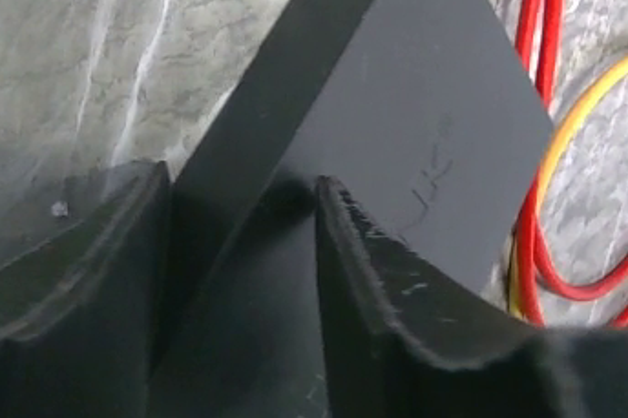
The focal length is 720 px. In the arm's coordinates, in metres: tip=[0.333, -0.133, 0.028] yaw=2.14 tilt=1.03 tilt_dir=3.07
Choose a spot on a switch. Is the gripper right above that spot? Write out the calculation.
Switch: at (420, 83)
Where the gripper would land: (242, 189)
Offset right in the picture ≈ 0.045 m
Offset up in the picture ≈ 0.021 m
Picture right, in the arm's axes = (cos(yaw), sin(yaw)) = (cos(2.14), sin(2.14)) = (-0.539, 0.842)
Picture up, in the arm's axes = (-sin(yaw), cos(yaw)) = (-0.842, -0.539)
Move = offset right · picture right + offset up · picture up = 0.045 · (-0.539, 0.842) + 0.021 · (-0.842, -0.539) = (-0.042, 0.027) m
Goal = tip + move = (0.333, -0.133) + (-0.042, 0.027) = (0.291, -0.106) m
Length of the move = √((-0.042)² + 0.027²) = 0.050 m
Lined up (within 0.02 m)? 0.050 ≥ 0.02, so no
